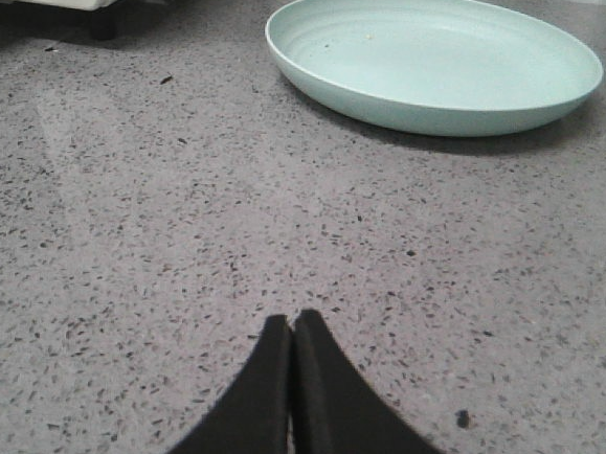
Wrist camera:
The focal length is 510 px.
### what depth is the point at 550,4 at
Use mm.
I'd say 515 millimeters.

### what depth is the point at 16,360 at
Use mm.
Maybe 156 millimeters.

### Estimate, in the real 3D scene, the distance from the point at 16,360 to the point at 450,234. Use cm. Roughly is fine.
Close to 16 centimeters.

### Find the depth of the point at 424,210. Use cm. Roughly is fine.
23 centimeters.

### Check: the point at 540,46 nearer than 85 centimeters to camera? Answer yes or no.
yes

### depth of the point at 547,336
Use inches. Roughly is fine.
7 inches, roughly.

